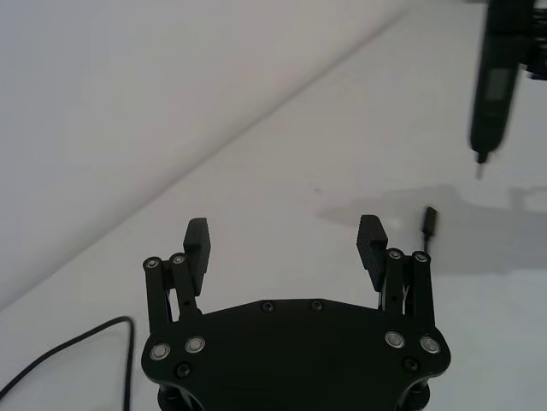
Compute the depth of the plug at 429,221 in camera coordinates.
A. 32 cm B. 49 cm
A.

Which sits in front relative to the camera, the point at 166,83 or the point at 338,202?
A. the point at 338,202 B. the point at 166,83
A.

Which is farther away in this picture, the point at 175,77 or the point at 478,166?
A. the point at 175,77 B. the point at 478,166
A.

